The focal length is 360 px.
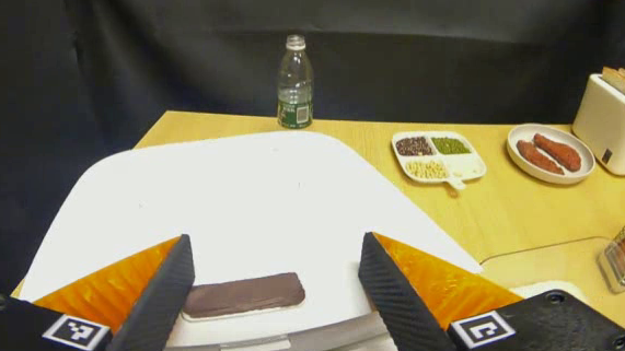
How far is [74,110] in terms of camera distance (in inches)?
25.83

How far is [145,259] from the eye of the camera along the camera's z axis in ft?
0.43

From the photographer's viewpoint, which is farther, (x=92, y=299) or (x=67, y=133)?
(x=67, y=133)

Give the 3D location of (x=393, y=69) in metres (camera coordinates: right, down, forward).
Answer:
(0.176, -0.249, 0.695)

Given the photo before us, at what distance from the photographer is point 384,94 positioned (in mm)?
735

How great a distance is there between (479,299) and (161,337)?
0.355ft

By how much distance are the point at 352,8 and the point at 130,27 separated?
1.551 ft

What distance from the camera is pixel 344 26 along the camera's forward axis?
2.068ft

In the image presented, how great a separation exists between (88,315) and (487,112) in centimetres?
87.8

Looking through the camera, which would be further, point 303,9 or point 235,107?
point 235,107

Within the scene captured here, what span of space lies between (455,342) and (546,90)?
0.91m

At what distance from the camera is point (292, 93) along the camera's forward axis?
0.52 m

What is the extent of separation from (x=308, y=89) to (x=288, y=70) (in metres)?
0.05

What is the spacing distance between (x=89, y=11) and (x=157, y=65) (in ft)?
0.72

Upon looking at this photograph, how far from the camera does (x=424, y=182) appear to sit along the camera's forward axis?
514 millimetres

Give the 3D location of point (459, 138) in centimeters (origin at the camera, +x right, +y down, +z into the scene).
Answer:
(27.4, -6.7, 60.9)

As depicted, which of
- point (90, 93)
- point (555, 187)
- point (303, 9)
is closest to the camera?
point (555, 187)

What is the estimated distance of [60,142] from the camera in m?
0.64

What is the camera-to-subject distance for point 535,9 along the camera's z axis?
1.933 feet

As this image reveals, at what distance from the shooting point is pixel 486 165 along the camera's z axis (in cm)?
55.2

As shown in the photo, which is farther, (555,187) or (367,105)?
(367,105)

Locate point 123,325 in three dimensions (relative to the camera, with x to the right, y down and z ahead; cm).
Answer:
(-5.3, 5.5, 8.4)

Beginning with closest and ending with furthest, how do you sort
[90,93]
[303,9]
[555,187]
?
[555,187] < [303,9] < [90,93]
